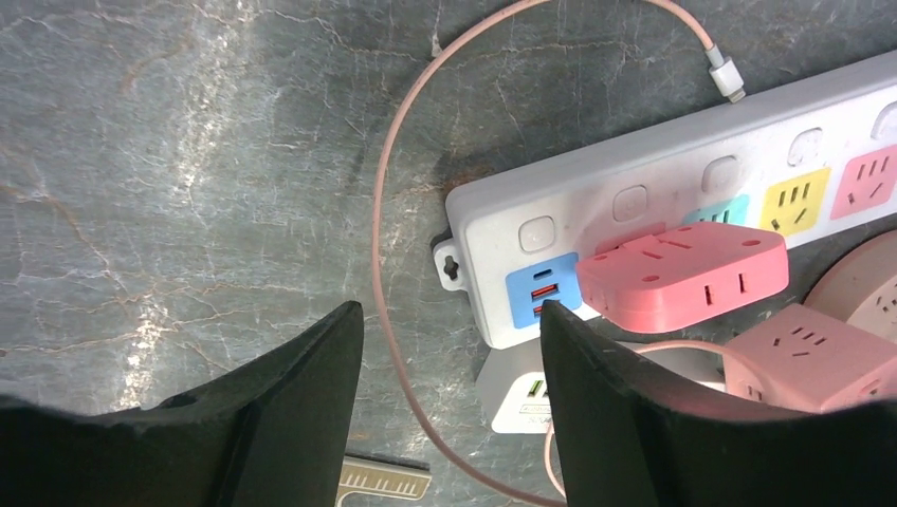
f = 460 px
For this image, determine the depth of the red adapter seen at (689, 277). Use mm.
Maybe 146 millimetres.

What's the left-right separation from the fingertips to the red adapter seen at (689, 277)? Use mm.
Something like 77 millimetres right.

